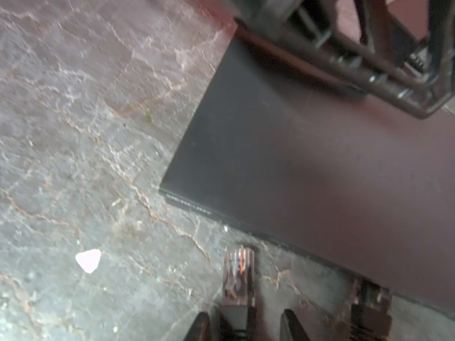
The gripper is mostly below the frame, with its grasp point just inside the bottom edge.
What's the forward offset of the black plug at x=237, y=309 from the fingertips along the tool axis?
0.7 cm
